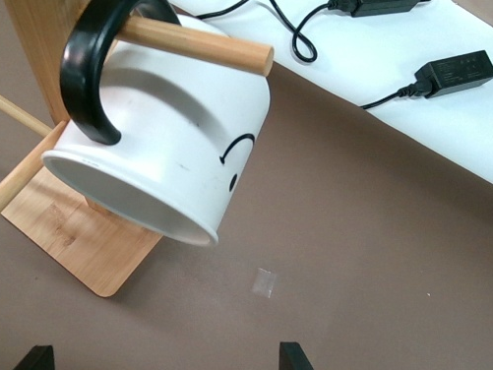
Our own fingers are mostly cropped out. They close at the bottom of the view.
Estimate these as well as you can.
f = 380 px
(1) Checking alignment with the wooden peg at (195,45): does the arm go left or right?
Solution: right
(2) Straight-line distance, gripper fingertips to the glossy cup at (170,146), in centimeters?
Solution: 8.8 centimeters
